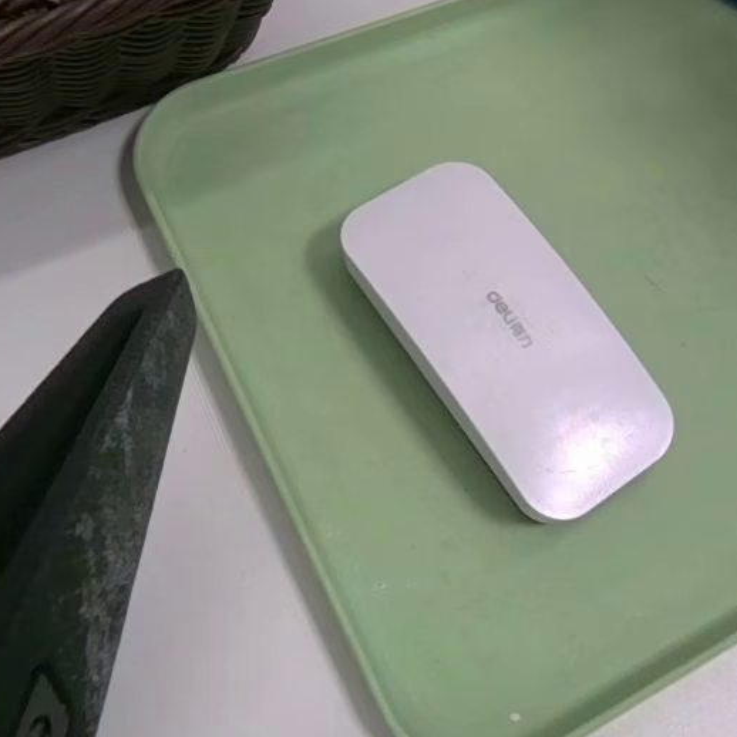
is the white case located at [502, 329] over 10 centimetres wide no
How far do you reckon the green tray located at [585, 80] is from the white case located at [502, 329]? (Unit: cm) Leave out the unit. 13.9
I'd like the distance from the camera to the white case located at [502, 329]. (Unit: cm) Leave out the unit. 30.2
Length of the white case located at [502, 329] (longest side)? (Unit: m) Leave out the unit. 0.128
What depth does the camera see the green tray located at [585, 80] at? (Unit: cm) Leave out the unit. 38.5
